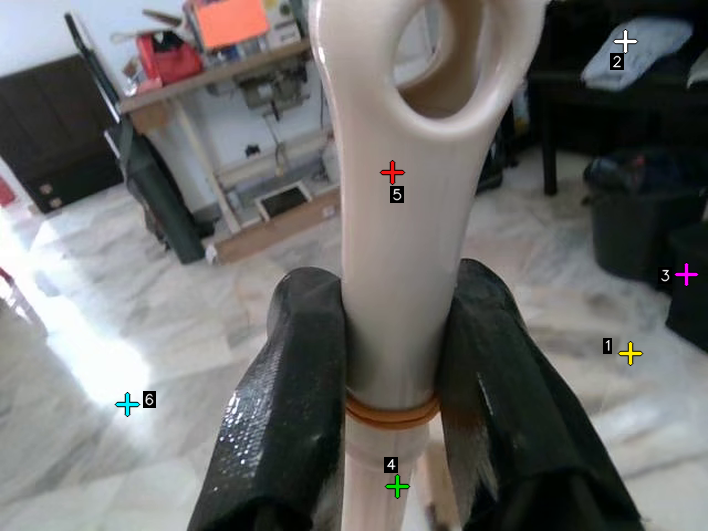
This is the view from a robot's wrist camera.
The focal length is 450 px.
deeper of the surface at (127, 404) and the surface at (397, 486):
the surface at (127, 404)
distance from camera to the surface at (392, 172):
6.3 cm
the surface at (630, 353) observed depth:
100.7 cm
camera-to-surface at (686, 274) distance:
93.3 cm
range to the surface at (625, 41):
118.8 cm
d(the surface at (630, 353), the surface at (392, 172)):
114.1 cm
